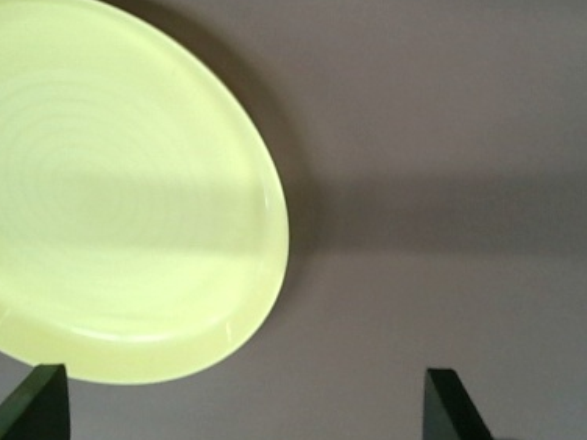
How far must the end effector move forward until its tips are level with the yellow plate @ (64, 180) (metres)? 0.100
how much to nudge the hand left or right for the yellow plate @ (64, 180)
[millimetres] left: 86
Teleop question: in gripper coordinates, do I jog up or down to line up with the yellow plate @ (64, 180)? up
